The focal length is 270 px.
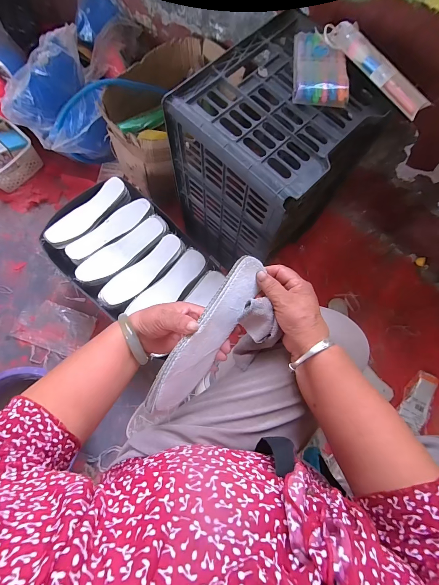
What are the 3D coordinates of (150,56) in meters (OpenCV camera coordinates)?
(-0.188, -0.644, 0.742)

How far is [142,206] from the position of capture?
69.0 centimetres

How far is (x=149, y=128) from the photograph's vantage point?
2.521ft

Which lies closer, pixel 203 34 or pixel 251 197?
pixel 251 197

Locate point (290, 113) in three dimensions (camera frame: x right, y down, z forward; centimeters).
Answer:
(11.8, -29.7, 45.3)

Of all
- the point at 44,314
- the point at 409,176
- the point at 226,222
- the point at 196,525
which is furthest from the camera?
the point at 44,314

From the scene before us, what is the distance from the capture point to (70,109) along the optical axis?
761mm

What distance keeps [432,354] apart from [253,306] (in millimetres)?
782

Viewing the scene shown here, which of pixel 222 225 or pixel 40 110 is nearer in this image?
pixel 222 225

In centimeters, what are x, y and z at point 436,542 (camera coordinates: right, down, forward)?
(18.0, 20.8, 22.6)

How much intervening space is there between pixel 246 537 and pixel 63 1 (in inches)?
64.02

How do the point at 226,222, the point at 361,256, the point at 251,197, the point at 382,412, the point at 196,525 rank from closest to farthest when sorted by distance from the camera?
the point at 196,525 < the point at 382,412 < the point at 251,197 < the point at 226,222 < the point at 361,256

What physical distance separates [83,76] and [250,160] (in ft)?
2.299

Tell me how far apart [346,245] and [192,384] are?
0.787 meters

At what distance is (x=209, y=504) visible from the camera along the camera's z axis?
0.645 ft

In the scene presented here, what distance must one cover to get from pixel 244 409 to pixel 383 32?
74.3cm

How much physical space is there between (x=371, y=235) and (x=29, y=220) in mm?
1150

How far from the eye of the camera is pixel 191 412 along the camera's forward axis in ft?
1.263

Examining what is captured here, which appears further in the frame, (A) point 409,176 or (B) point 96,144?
(B) point 96,144

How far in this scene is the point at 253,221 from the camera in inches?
20.73

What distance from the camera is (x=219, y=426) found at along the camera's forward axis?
0.349m

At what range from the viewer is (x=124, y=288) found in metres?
0.643

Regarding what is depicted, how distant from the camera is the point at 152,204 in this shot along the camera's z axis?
2.338ft
